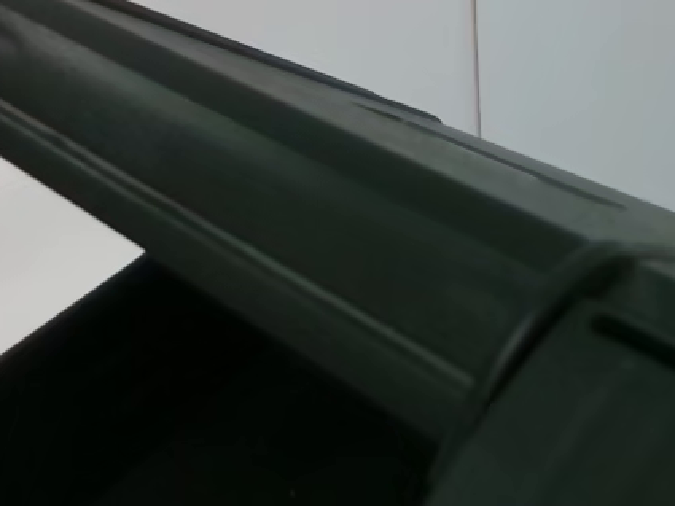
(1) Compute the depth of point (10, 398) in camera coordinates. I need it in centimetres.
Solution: 31.9 centimetres.
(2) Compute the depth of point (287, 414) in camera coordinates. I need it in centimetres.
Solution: 39.2 centimetres.
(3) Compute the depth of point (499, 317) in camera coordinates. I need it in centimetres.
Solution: 10.6 centimetres.
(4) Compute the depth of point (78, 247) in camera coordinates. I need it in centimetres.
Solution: 49.4 centimetres.
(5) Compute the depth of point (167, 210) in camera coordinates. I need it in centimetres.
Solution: 13.1 centimetres.
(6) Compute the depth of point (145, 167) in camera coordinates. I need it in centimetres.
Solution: 13.6 centimetres.
